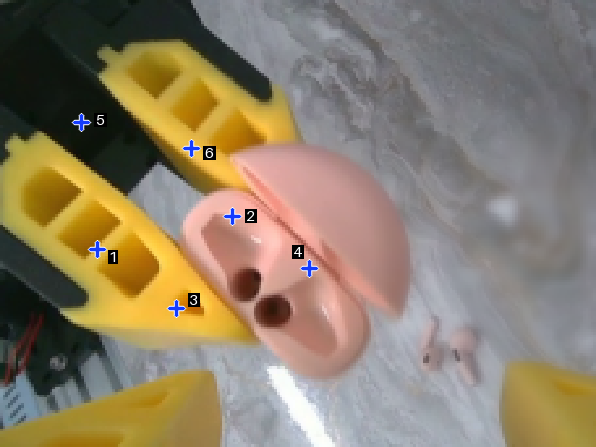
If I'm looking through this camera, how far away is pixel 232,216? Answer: It's about 11.2 centimetres away.
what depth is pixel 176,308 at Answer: I'd estimate 11.7 centimetres.
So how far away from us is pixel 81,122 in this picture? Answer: I'd estimate 15.5 centimetres.
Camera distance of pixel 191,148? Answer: Around 12.1 centimetres.
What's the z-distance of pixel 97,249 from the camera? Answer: About 11.9 centimetres.
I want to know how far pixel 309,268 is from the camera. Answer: I'd estimate 10.6 centimetres.
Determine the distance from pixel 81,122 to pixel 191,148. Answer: Just about 5.1 centimetres.
